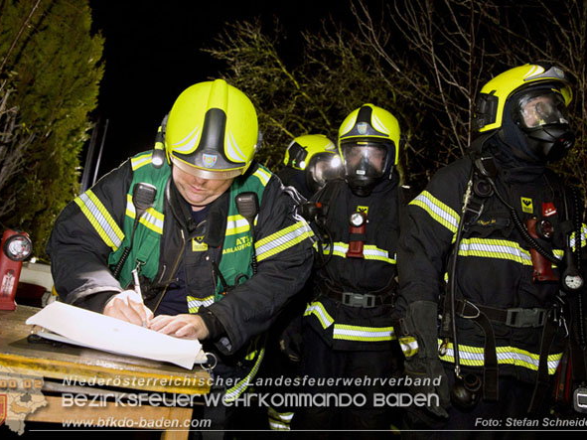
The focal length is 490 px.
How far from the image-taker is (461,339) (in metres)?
2.87

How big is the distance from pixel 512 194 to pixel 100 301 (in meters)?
2.45

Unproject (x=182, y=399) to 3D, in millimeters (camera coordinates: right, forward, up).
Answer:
(-404, 1777, -653)

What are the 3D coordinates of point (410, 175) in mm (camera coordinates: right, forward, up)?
(2456, 10330, 937)

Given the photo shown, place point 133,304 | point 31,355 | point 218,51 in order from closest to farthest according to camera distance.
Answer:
point 31,355
point 133,304
point 218,51

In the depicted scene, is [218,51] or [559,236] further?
[218,51]

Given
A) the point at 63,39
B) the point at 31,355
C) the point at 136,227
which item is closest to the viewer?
the point at 31,355

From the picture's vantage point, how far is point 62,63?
296 inches

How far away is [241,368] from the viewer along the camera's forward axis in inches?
113

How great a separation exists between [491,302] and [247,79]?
1220 cm

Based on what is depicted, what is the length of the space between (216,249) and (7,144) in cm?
549

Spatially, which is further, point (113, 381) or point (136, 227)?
point (136, 227)

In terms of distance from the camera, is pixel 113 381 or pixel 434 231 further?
pixel 434 231

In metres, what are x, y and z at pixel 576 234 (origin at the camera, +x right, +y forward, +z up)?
(1.73, 3.03, -0.09)

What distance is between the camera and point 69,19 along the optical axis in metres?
7.64

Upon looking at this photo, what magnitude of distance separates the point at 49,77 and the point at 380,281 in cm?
600

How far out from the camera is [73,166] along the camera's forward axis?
8.52 metres

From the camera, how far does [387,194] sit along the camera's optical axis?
4765 mm

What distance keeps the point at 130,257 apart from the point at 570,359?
267 centimetres

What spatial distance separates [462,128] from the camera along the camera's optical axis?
25.4ft

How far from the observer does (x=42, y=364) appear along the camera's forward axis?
158cm

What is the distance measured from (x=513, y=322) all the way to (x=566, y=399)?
62 cm

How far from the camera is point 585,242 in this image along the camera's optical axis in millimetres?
3274
